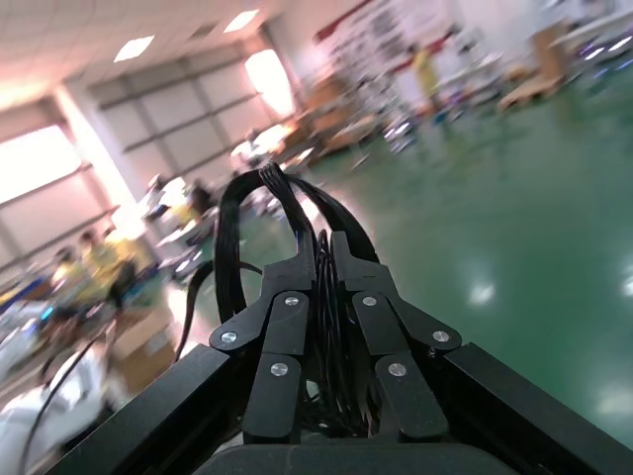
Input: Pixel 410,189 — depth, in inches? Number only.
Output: 203.9
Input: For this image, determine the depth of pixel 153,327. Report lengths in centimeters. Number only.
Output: 179.3
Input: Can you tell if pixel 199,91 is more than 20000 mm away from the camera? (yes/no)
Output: no
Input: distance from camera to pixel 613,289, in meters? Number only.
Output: 2.230
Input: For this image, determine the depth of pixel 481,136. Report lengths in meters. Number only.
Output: 5.877
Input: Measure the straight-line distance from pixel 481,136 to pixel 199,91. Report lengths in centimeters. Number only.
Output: 476.7
